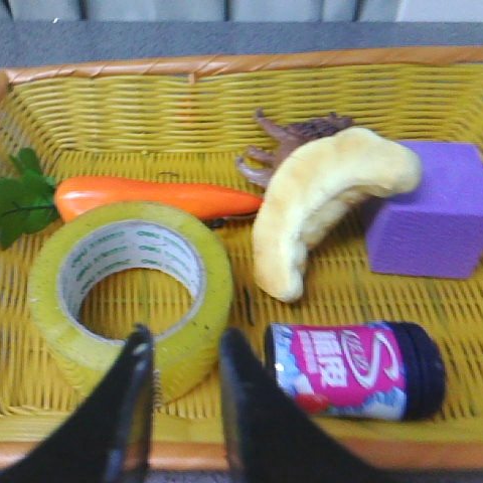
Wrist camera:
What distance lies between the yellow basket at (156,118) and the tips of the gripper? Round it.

0.30 metres

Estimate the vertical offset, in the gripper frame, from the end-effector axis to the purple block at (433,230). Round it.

0.03 metres down

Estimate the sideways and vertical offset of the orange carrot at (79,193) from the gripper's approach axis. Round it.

0.06 metres to the left, 0.02 metres down

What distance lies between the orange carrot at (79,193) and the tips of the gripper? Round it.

0.23 metres

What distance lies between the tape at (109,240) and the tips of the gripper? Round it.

0.19 metres

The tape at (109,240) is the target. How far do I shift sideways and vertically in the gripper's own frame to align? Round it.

0.04 metres to the left, 0.04 metres down

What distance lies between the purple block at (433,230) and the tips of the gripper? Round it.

0.23 metres

